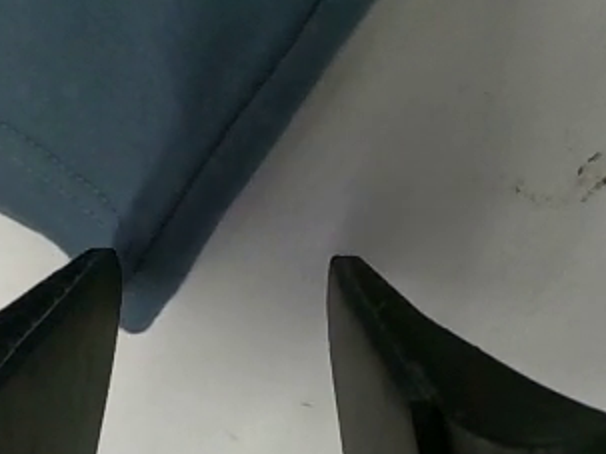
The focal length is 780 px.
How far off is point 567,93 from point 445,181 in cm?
2.5

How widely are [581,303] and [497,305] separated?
0.58 inches

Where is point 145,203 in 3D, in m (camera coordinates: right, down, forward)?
(-0.032, -0.005, 0.155)

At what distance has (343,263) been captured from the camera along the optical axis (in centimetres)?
13.8

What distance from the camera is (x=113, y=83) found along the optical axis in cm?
14.1

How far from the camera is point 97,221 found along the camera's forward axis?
0.16 meters

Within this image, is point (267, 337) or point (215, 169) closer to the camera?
point (215, 169)

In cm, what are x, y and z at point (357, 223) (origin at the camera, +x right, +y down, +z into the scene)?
(1.0, -0.1, 14.8)

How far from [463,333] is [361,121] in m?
0.05

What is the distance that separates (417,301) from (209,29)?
0.217ft

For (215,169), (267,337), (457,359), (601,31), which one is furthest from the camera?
(267,337)

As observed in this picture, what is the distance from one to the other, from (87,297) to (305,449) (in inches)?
3.35

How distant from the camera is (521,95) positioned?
12.6 cm

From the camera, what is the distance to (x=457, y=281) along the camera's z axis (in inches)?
5.90

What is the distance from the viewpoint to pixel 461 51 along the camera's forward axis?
12.4 centimetres

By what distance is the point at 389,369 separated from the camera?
91 mm

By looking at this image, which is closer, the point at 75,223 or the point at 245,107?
the point at 245,107

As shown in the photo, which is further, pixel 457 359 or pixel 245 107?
pixel 245 107

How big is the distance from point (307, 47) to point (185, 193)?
0.04 meters

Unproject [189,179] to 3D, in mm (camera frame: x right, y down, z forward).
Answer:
(-22, -9, 149)

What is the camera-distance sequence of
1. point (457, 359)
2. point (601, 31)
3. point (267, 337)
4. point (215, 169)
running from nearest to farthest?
point (457, 359)
point (601, 31)
point (215, 169)
point (267, 337)

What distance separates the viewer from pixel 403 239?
0.15 meters

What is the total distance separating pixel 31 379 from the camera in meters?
0.09
